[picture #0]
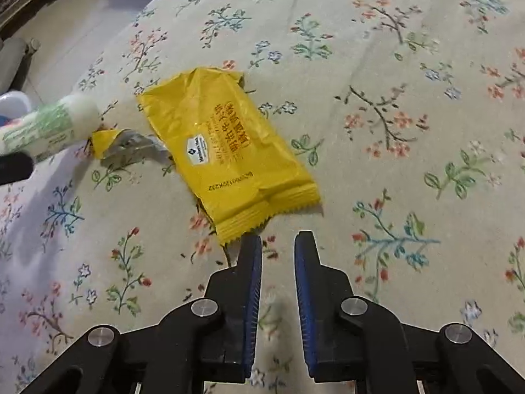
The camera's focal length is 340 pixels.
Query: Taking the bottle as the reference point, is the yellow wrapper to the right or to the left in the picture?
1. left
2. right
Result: 2. right
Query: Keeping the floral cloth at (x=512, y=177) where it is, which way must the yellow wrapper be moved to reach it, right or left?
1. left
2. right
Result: 2. right
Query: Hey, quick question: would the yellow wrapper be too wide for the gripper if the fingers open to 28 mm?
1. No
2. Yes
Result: 2. Yes
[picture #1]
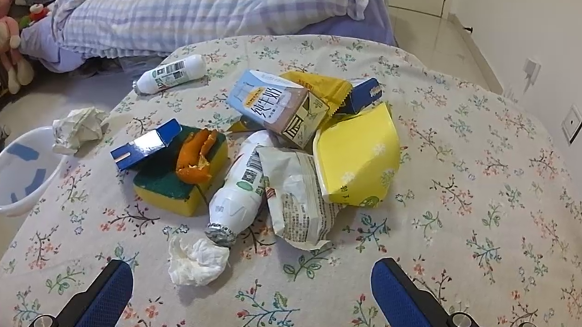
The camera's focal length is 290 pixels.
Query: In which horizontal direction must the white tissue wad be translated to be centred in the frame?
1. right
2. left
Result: 1. right
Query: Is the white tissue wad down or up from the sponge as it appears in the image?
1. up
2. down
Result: 2. down
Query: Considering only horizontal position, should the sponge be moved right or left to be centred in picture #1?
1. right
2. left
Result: 1. right
